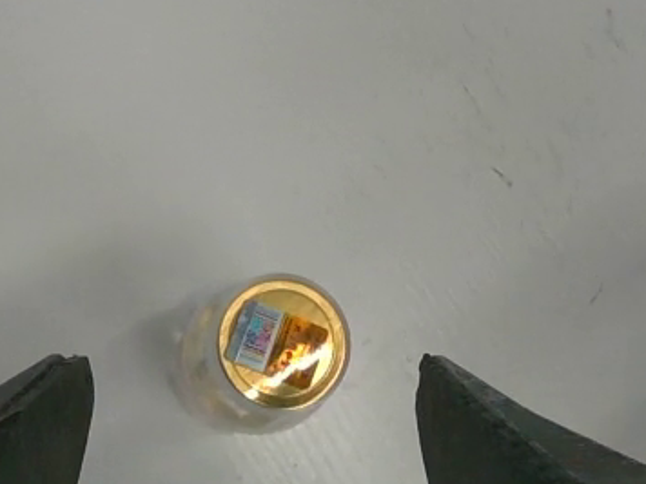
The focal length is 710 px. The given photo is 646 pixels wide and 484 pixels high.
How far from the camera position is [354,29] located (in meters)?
0.337

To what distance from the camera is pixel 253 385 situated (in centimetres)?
19.0

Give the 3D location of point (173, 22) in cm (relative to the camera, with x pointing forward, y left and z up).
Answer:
(31.4, 6.6, 9.7)

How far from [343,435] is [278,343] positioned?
0.109 metres

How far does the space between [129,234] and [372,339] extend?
110 mm

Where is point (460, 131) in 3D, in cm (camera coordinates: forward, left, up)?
(33.7, -6.2, 5.0)

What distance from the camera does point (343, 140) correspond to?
1.053 ft

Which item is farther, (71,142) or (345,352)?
(71,142)

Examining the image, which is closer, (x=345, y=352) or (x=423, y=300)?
(x=345, y=352)

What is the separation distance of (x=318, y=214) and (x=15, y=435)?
0.716 ft

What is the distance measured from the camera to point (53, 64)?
29.6cm

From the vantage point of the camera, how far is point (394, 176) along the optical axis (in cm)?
32.3

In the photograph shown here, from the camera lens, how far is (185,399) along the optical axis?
0.276 meters

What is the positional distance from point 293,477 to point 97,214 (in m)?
0.132

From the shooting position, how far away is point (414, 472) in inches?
11.51

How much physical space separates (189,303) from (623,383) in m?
0.196

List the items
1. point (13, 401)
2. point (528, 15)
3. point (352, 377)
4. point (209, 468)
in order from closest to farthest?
1. point (13, 401)
2. point (209, 468)
3. point (352, 377)
4. point (528, 15)

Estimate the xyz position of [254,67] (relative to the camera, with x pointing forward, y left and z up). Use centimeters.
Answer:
(31.9, 3.1, 7.7)

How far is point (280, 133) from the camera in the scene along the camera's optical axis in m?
0.314

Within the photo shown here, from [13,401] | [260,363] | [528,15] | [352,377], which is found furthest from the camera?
[528,15]

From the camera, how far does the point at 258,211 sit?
303mm

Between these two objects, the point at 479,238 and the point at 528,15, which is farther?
the point at 528,15

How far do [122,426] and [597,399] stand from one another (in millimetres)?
206
